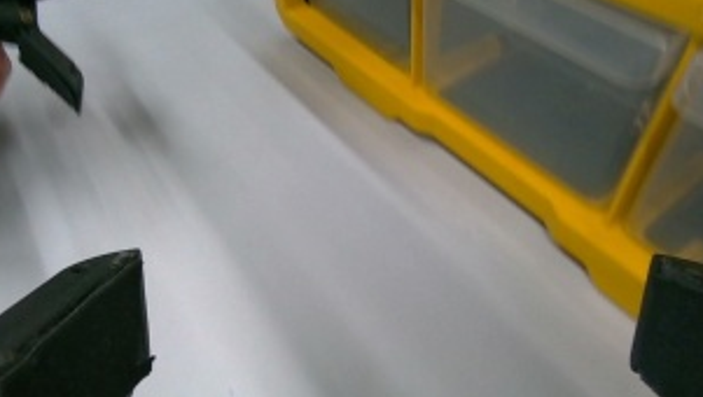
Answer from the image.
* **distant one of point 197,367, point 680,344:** Point 197,367
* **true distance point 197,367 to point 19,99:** 26.3 cm
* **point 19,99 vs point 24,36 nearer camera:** Point 24,36
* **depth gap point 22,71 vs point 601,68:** 20.6 cm
